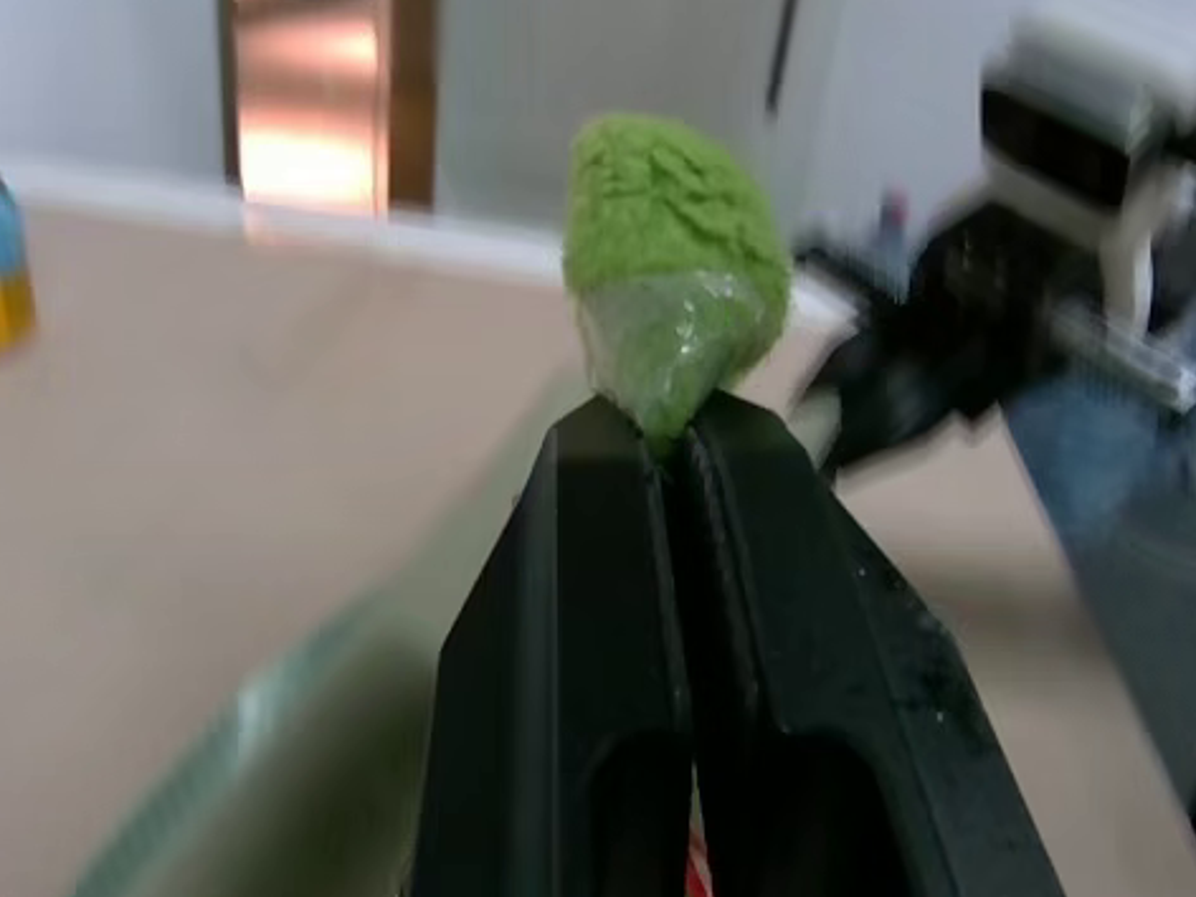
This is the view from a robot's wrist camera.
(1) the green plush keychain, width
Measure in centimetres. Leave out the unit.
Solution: 2
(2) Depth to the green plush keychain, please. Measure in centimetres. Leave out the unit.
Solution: 9
